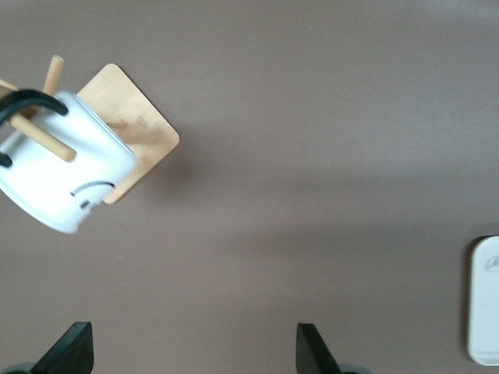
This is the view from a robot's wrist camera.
Left of the end effector or right of it, where's the handle @ (12, 102)? Answer in a sentence.
In this image, the handle @ (12, 102) sits on the gripper's left.
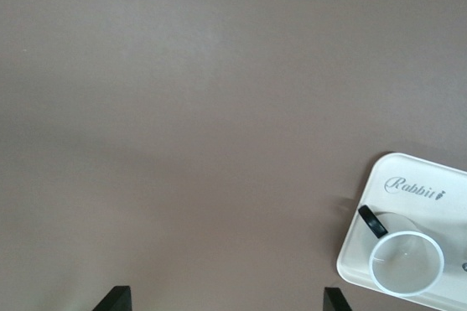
Left of the end effector or right of it, where's the tray @ (447, 199)? Answer in a sentence.
In this image, the tray @ (447, 199) sits on the gripper's right.
